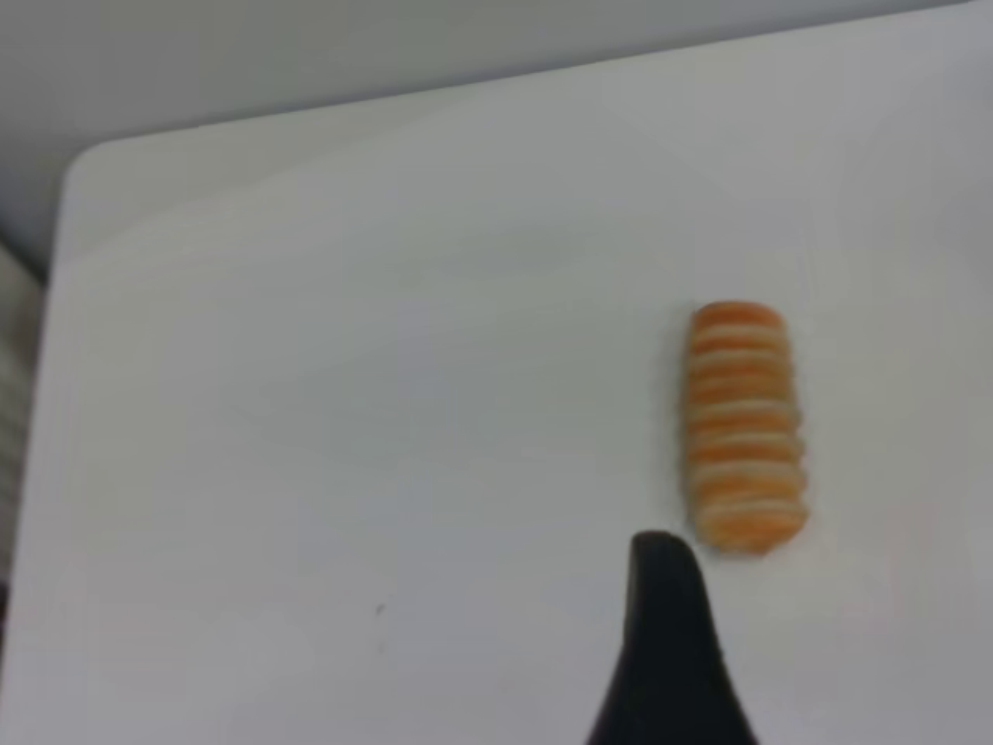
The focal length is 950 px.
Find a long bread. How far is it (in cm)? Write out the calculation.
Pixel: (745, 427)
Edge pixels: (735, 301), (748, 553)
Apparent size = √((748 - 735)² + (553 - 301)²) = 252 px
Actual size ≈ 14.7 cm
Depth = focal length · actual size / apparent size = 950 · 14.7 / 252 = 55.4 cm
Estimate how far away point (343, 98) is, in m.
0.709
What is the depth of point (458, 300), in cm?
60.5
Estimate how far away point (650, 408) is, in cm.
56.0
